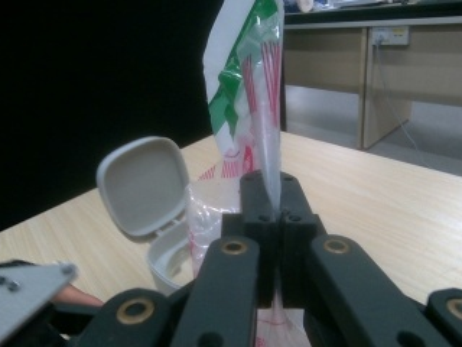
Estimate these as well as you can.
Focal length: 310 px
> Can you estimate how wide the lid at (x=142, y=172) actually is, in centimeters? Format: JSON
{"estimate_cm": 7.5}
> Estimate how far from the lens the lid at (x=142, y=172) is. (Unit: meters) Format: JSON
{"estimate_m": 0.255}
